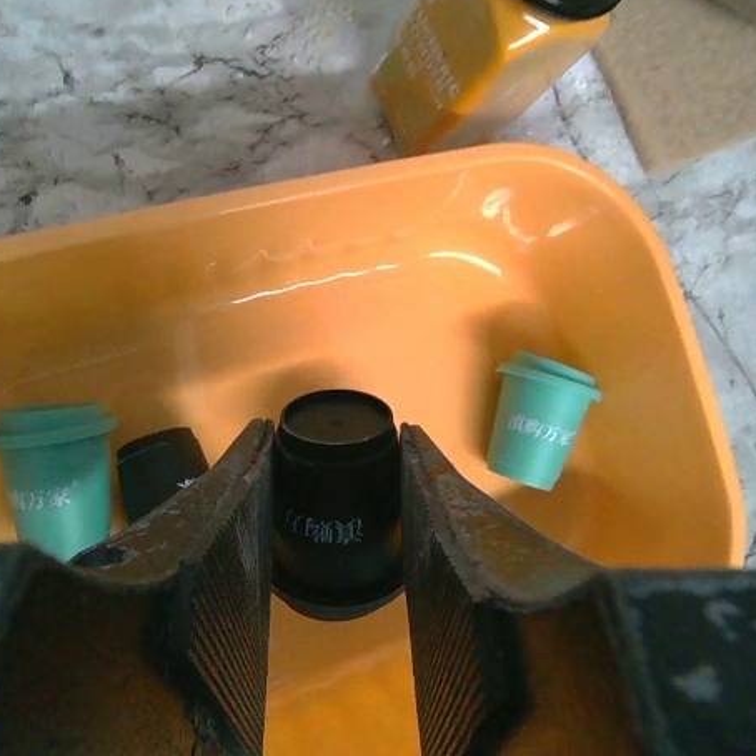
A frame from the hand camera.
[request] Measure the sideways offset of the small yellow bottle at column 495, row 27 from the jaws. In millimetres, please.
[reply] I'd say 46 mm right.
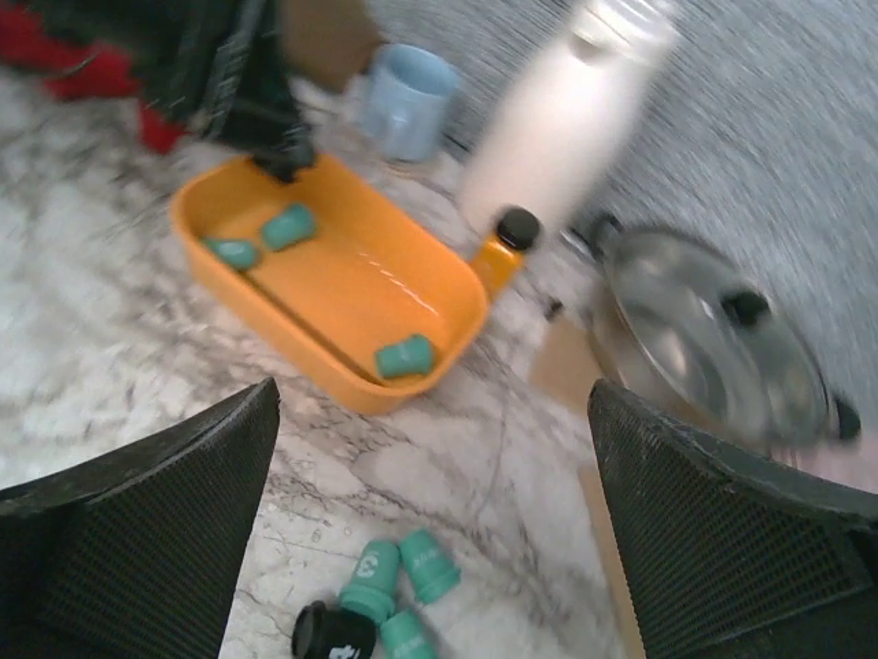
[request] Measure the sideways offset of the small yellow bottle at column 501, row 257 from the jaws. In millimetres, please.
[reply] I'd say 57 mm right.
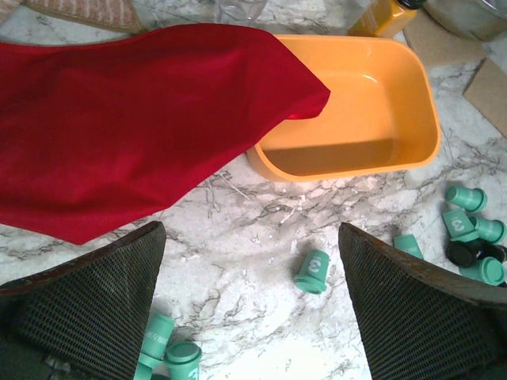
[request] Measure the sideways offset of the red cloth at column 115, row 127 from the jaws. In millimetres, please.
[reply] I'd say 130 mm left.
